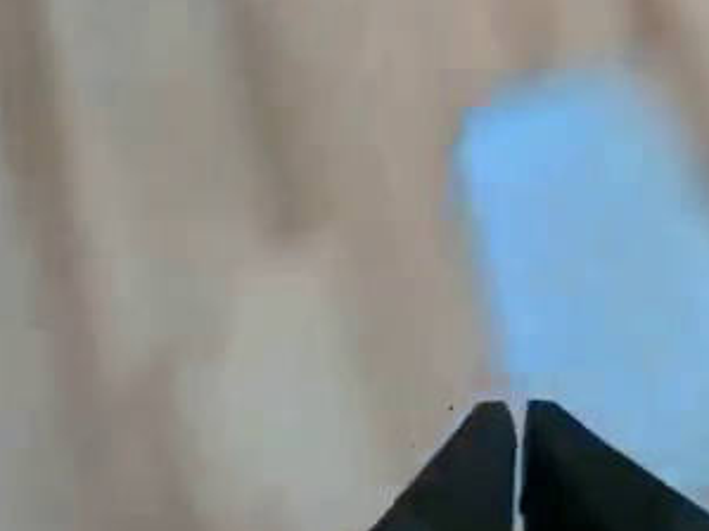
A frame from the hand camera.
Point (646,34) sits 38.8 centimeters from the camera.
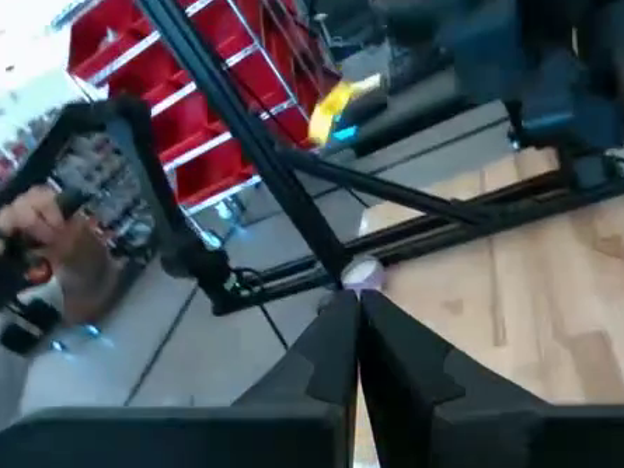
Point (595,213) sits 56.7 centimeters from the camera.
